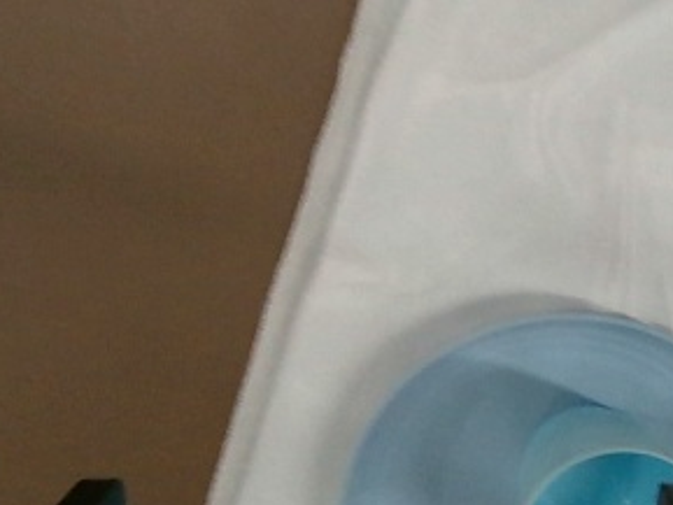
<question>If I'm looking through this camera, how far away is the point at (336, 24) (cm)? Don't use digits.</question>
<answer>Thirty-nine centimetres</answer>
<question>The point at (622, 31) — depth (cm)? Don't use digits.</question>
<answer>Thirty-seven centimetres</answer>
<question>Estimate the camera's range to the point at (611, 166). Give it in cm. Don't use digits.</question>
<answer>Thirty-eight centimetres</answer>
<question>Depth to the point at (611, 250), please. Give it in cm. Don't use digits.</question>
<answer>Thirty-eight centimetres</answer>
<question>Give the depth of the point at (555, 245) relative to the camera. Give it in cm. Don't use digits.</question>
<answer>Thirty-nine centimetres</answer>
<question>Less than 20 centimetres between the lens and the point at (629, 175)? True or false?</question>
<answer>False</answer>
